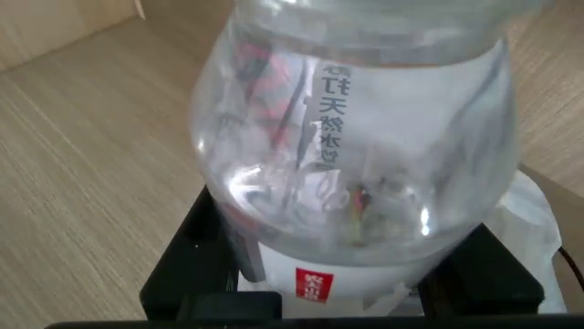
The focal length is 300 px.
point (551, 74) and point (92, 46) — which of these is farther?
point (92, 46)

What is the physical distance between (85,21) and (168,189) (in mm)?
309

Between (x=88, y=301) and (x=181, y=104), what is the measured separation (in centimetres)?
23.5

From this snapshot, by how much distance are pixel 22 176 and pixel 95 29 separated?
256mm

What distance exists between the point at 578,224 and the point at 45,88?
0.655 m

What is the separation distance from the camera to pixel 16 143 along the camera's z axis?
322mm

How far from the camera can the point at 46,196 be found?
292mm

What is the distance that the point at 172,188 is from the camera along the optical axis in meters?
0.311

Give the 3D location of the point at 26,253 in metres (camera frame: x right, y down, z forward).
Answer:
(-0.233, 0.080, 0.260)

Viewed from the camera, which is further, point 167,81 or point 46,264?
point 167,81

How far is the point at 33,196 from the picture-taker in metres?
0.290

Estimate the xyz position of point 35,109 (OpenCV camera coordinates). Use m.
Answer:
(-0.305, -0.065, 0.352)

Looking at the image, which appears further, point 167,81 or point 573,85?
point 167,81

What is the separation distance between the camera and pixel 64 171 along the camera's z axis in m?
0.309

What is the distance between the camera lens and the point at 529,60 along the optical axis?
267 millimetres

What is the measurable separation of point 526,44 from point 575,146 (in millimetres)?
112

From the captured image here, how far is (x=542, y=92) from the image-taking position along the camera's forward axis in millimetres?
274

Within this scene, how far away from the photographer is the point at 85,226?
0.917 ft

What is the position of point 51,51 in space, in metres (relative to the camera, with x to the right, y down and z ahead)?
(-0.333, -0.156, 0.411)

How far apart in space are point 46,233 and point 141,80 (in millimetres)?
217

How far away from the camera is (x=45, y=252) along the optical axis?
0.262 m
